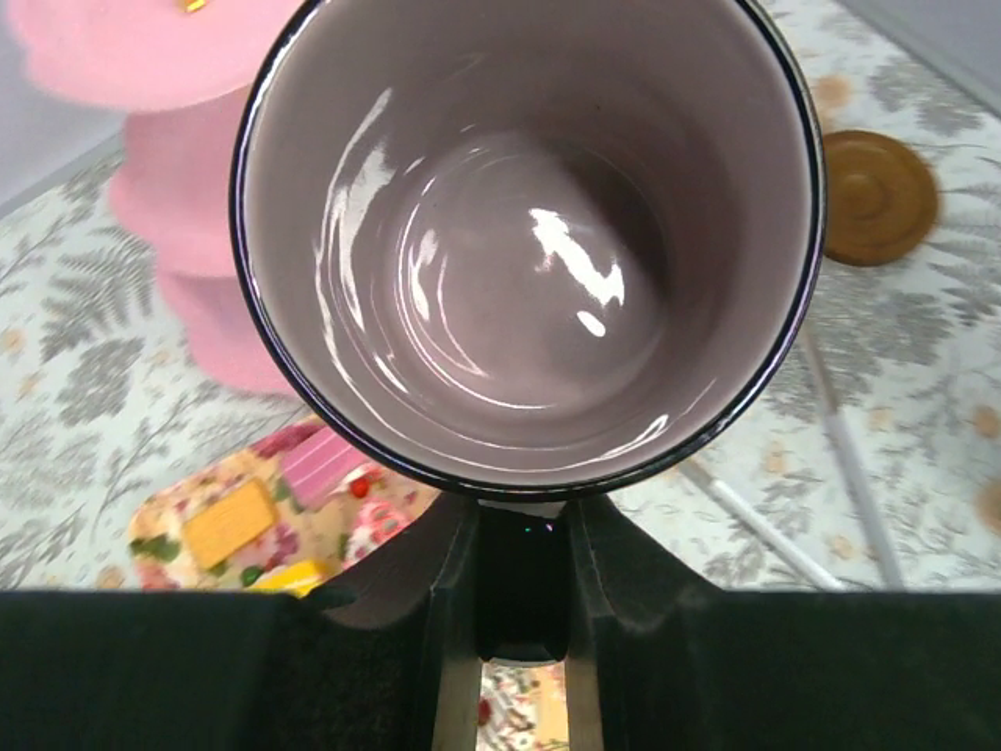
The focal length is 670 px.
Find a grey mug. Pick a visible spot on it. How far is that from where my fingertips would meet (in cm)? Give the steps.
Where the fingertips would meet: at (528, 468), depth ≈ 14.9 cm
Grey mug: at (529, 235), depth ≈ 14.3 cm
Ahead = object depth − fingertip depth = 14.3 − 14.9 = -0.6 cm
Right of the fingertips ≈ 0.0 cm
Down from the fingertips ≈ -5.0 cm
Straight-line distance = √(ahead² + right² + down²) = √((-0.6)² + 0.0² + (-5.0)²) = 5.0 cm
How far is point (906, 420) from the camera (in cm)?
43.0
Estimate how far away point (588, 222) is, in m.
0.14
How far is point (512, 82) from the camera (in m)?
0.13
